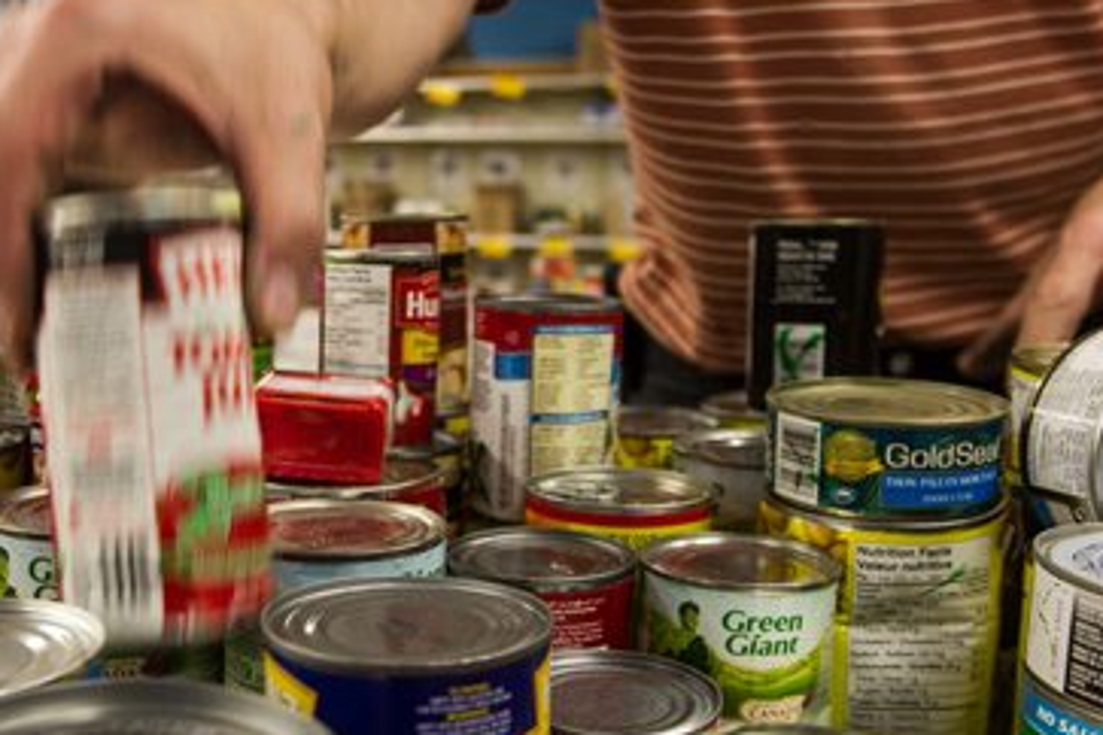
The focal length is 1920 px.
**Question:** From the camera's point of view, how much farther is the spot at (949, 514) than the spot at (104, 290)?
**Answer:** about 9 centimeters

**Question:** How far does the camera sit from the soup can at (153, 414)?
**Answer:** about 47 centimeters

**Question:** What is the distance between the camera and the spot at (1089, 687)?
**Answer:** about 48 centimeters

